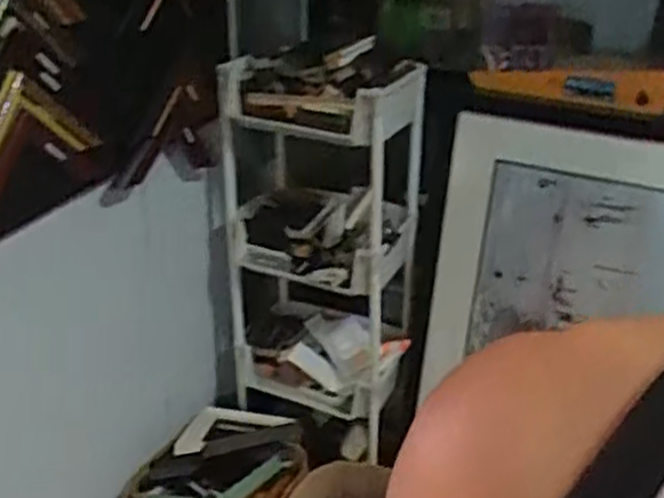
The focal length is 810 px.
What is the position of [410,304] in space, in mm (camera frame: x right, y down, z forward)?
(164, 115, 1694)

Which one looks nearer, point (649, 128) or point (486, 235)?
point (649, 128)

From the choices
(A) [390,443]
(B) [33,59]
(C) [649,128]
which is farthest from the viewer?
(A) [390,443]

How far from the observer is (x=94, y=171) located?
123.5 cm

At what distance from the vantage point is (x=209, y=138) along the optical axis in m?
1.45

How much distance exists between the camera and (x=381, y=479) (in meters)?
1.58

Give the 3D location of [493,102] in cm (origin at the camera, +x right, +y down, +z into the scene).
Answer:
(27.6, -25.2, 139.8)

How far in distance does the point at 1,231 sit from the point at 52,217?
100 mm

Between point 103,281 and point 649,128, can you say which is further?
point 103,281

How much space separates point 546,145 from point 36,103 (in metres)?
0.88

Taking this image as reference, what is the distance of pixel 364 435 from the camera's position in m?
1.68

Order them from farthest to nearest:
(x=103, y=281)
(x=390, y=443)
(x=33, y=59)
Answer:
1. (x=390, y=443)
2. (x=103, y=281)
3. (x=33, y=59)

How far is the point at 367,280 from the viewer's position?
147.4 centimetres

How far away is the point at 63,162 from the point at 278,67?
448 mm

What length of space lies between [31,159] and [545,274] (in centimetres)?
90.7

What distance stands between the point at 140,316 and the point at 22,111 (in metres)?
0.74

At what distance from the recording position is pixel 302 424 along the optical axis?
5.496ft

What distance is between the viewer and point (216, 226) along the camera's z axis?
162.3 cm

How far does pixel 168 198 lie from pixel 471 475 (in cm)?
131.5

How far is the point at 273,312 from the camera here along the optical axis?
181.3cm

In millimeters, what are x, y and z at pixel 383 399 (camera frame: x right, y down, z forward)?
(104, 305, 1651)

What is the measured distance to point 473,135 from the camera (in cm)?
152.5
